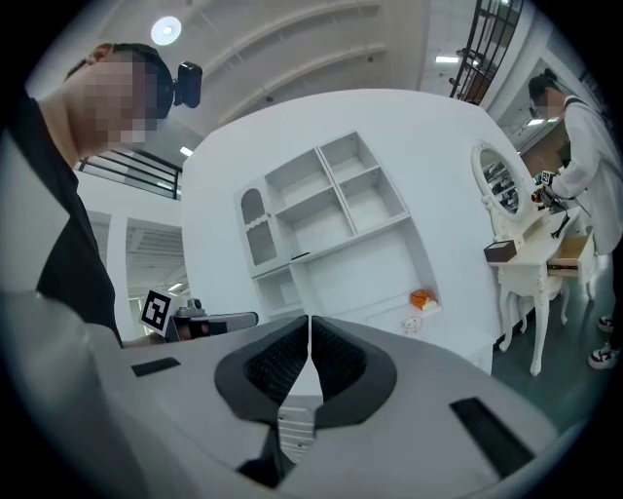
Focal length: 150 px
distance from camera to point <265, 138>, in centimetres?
around 130.0 centimetres
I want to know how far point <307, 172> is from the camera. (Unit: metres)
around 1.060 metres
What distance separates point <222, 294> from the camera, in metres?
around 1.287 metres
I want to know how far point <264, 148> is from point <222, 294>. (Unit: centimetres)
around 151.9 centimetres
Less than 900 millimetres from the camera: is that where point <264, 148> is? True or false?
false
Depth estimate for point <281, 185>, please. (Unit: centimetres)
around 110.0 centimetres
